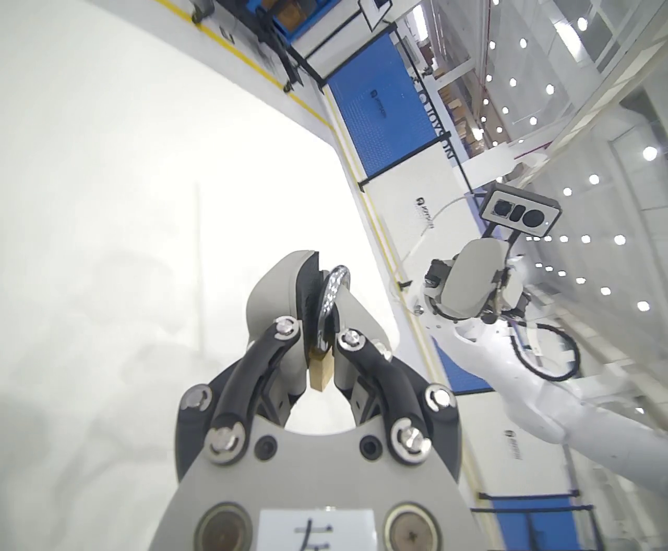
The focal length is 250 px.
Quick one: depth of the silver shackle located at (x=335, y=293) (metres)?
about 0.109 meters
Quick one: depth of point (x=583, y=189) (metres)?
about 3.902 meters
Quick one: depth of point (x=470, y=123) (metres)?
about 5.268 meters
Quick one: depth of point (x=357, y=231) (metres)?
about 0.663 meters
